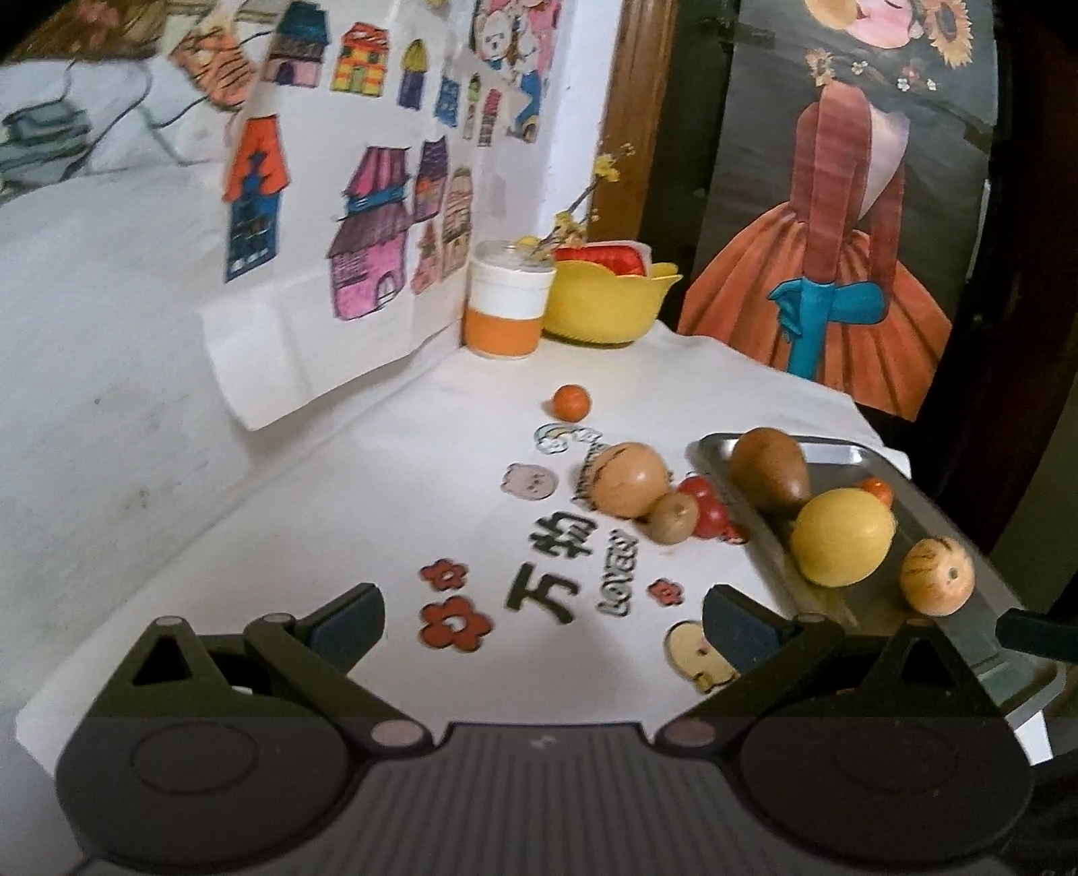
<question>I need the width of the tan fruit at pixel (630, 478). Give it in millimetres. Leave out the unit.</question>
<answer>45</answer>
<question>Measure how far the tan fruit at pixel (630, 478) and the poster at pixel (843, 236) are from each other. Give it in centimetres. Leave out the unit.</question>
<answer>83.5</answer>
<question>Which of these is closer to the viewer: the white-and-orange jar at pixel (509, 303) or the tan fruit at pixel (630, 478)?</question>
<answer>tan fruit</answer>
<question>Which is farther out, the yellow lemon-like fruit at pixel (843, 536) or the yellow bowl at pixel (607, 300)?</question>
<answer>yellow bowl</answer>
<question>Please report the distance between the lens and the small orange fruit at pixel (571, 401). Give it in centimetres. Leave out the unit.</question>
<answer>38.2</answer>
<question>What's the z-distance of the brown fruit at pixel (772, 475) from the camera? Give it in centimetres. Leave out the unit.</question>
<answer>29.8</answer>
